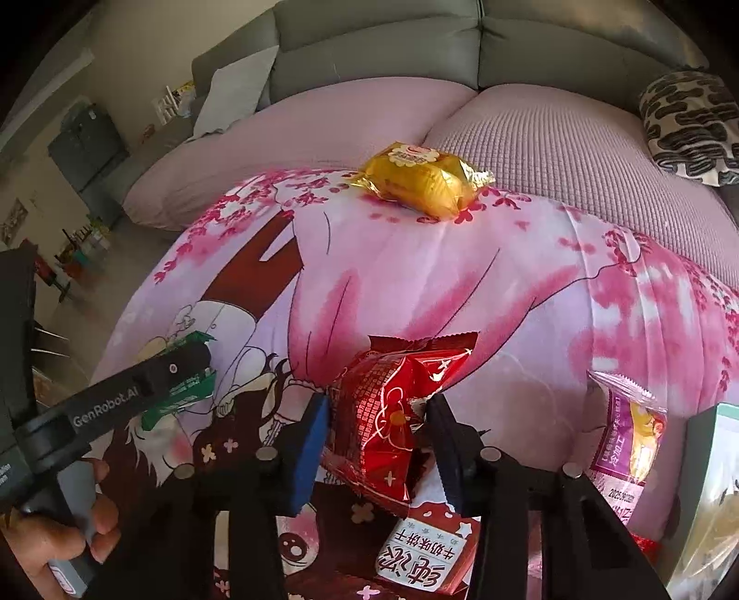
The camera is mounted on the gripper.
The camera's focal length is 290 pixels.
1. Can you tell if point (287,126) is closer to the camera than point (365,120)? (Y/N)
N.
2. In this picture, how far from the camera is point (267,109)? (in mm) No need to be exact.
666 mm, roughly.
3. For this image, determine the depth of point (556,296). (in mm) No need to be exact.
152 mm from the camera.
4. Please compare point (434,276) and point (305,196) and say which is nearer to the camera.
Point (434,276) is closer.
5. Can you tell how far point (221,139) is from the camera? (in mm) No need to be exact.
Around 617 mm.
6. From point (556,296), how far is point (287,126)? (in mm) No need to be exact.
It comes to 608 mm.
